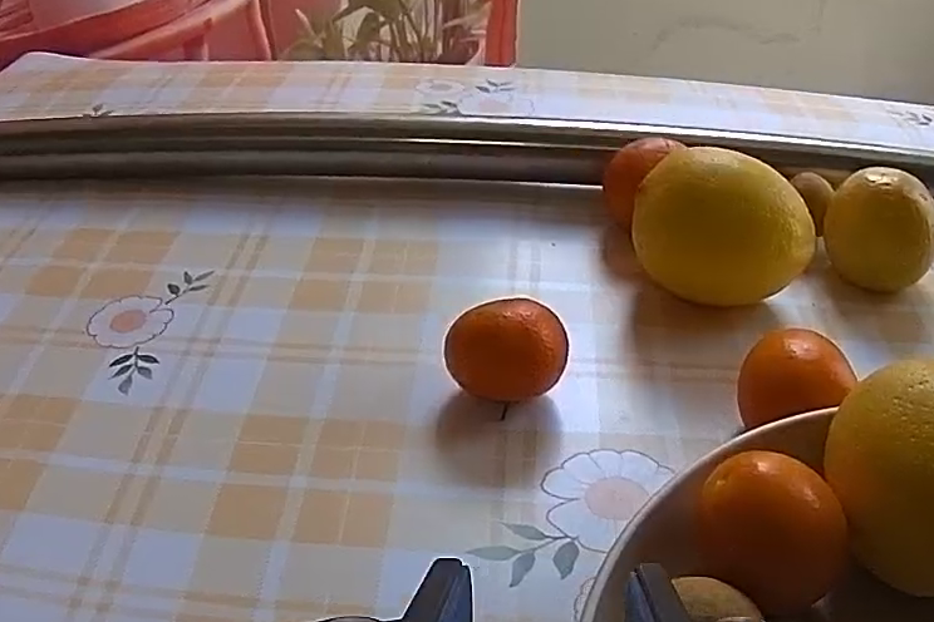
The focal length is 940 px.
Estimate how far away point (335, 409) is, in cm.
27.6
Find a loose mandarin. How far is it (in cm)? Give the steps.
Position in the image: (507, 349)
Edges: (444, 364), (569, 339)
Size in pixels = sqrt((569 - 444)^2 + (364 - 339)^2) = 127 px
Actual size ≈ 3.6 cm
Depth = focal length * actual size / size in pixels = 940 * 3.6 / 127 = 26.6 cm
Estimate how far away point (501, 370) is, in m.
0.265
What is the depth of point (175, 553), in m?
0.227
